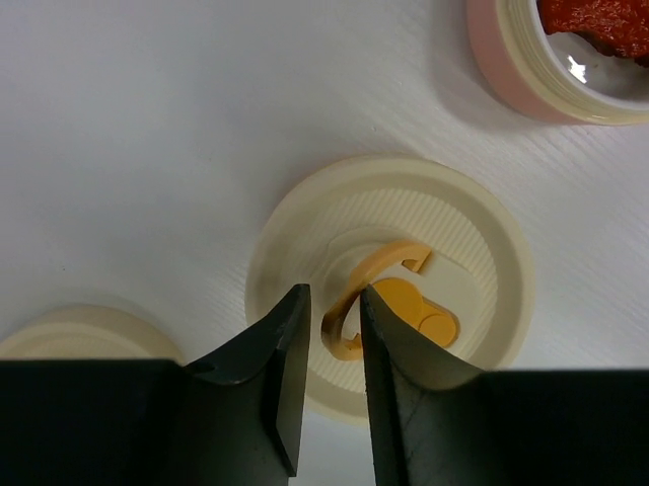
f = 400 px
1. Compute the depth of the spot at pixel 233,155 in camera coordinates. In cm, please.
Looks like 20.3 centimeters.
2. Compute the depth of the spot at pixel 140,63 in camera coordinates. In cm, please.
Looks like 19.1 centimeters.
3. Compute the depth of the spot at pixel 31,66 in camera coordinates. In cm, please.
Looks like 19.0 centimeters.
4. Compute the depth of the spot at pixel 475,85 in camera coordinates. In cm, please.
Looks like 19.9 centimeters.
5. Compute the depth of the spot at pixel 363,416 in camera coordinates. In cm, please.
Looks like 17.0 centimeters.
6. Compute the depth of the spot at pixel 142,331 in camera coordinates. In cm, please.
Looks like 21.7 centimeters.
